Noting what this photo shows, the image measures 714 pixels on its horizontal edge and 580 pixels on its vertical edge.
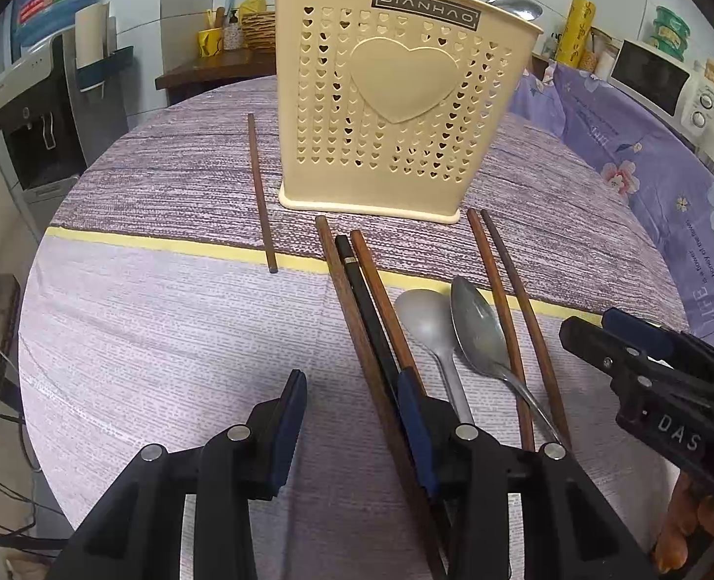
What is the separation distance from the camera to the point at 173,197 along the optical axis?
7.65 inches

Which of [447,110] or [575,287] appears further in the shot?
[575,287]

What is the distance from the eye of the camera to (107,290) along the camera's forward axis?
0.451ft

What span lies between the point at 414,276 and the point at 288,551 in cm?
15.4

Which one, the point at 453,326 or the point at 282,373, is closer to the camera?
the point at 282,373

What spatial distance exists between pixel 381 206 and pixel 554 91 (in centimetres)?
107.2

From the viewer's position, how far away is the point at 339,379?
0.427 feet

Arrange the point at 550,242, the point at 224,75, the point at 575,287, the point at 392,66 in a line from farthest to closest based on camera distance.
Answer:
the point at 224,75 > the point at 550,242 > the point at 575,287 > the point at 392,66

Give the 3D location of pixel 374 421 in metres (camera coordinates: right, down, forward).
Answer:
(0.008, 0.056, 0.120)

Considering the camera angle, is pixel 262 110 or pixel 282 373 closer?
pixel 282 373

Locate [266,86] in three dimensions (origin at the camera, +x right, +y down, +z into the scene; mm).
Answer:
(-141, -325, 384)

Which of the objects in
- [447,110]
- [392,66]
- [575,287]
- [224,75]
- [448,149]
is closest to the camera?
[392,66]

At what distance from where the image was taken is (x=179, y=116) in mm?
296

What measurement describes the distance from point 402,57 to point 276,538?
220 mm

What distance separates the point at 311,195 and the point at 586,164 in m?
0.52

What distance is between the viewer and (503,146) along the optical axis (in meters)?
0.34

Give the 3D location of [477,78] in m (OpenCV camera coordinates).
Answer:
(0.065, -0.113, 0.122)

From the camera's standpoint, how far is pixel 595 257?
8.86 inches

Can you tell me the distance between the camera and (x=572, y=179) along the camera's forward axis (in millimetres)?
332

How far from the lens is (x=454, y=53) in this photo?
0.11 metres

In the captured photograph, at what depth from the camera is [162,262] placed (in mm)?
156

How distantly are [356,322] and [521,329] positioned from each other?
10.0 cm

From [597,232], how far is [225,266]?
0.36 meters
